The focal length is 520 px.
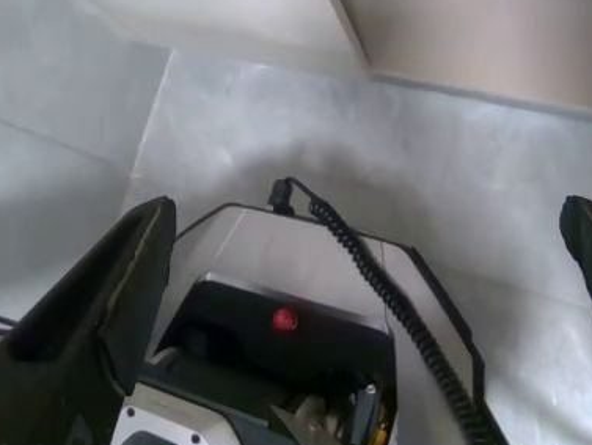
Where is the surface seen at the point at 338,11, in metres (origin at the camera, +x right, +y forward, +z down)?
(0.047, 0.563, -0.232)

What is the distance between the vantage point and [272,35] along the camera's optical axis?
679 mm

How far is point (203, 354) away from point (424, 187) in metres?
0.417

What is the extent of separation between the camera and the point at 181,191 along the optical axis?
94.5 cm

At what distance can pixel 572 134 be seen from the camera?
2.429 ft

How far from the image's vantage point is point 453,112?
804mm

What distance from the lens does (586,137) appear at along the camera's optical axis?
0.733m

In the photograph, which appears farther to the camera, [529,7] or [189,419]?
[529,7]

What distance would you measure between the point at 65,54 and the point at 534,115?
27.95 inches

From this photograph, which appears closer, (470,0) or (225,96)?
(470,0)

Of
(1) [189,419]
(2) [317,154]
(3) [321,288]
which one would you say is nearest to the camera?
(1) [189,419]

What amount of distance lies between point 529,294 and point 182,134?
649 millimetres

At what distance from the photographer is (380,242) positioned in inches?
22.76

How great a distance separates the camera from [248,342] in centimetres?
61.8

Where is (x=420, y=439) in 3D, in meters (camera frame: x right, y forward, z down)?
(0.132, 0.539, 0.231)

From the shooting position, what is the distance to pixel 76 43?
0.793m

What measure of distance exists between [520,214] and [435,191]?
0.132 m

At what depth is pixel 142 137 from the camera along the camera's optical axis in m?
0.976

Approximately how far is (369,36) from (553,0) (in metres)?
0.242

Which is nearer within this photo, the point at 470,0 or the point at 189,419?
the point at 189,419

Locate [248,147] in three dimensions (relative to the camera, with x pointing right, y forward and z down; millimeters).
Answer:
(-81, 911, -133)

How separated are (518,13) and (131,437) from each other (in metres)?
0.654

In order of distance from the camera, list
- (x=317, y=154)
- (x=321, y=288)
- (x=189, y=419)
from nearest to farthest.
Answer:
(x=189, y=419) → (x=321, y=288) → (x=317, y=154)
